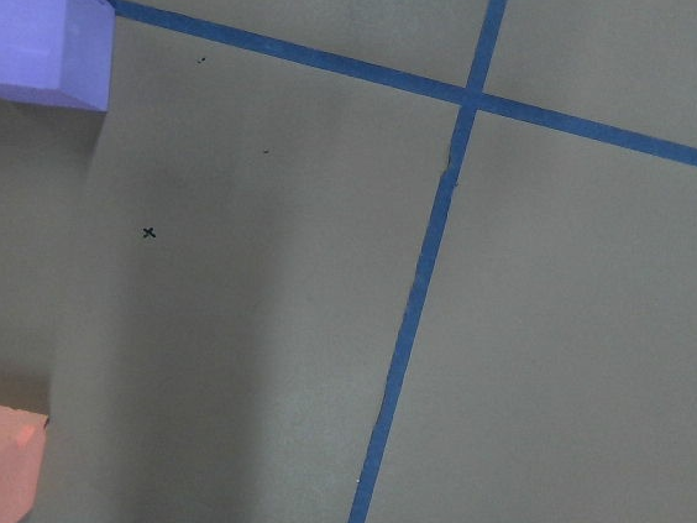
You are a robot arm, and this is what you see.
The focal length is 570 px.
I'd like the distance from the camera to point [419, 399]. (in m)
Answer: 0.354
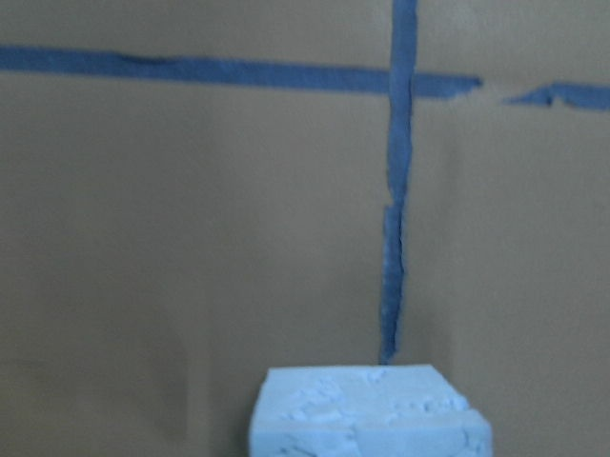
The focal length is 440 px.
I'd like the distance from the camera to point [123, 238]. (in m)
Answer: 0.170
